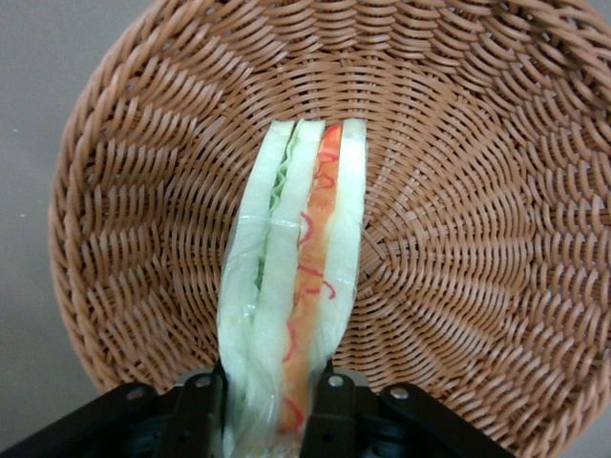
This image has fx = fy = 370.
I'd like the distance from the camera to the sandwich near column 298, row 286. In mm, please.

135 mm

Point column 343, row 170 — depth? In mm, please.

156 mm

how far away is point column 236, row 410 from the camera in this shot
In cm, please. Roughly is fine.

12 cm

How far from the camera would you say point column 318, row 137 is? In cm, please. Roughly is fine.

17 cm

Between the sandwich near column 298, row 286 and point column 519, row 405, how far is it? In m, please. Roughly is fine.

0.16 m

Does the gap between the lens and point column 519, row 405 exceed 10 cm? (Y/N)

Y

